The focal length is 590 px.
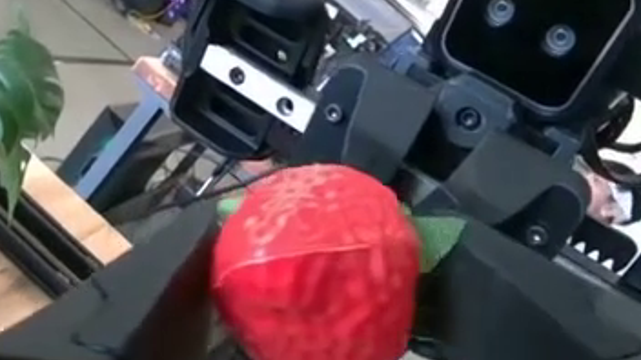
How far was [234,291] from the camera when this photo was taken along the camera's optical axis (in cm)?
9.3

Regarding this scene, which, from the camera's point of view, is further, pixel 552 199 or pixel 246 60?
pixel 246 60

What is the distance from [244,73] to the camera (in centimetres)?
19.4

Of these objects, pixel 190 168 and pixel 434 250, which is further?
pixel 190 168

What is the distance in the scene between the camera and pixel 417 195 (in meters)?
0.164

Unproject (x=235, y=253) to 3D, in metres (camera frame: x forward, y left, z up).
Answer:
(0.094, 0.014, -0.012)

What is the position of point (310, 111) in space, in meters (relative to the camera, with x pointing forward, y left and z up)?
(0.187, 0.004, 0.022)

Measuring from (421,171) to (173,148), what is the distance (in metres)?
2.252

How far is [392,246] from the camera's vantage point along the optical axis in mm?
96

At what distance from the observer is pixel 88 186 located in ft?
5.439

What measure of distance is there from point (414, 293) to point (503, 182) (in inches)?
2.58

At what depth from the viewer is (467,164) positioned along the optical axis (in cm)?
15.7

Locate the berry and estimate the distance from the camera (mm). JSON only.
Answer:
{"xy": [317, 270], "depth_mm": 92}

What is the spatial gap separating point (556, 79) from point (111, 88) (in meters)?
3.960

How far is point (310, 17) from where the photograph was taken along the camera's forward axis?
187 mm

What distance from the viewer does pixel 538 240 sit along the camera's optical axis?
6.27 inches

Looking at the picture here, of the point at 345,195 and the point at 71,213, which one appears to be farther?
the point at 71,213

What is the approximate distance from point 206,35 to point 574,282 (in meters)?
0.146
